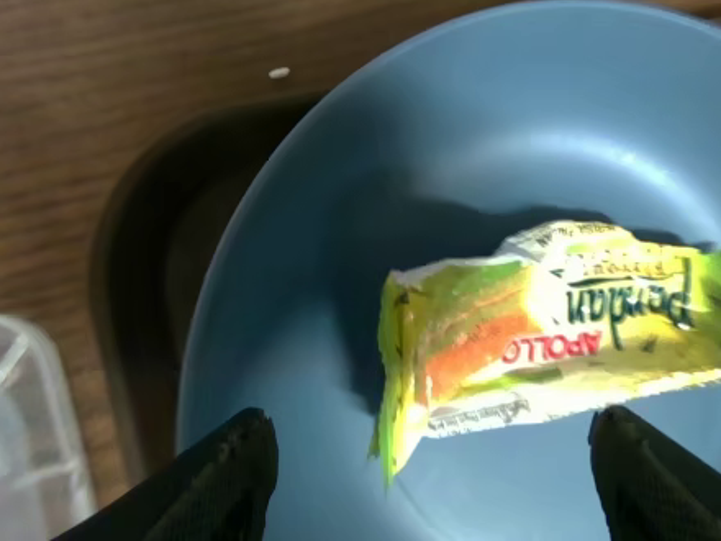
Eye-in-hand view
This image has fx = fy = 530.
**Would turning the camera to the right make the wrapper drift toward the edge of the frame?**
no

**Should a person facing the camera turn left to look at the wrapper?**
yes

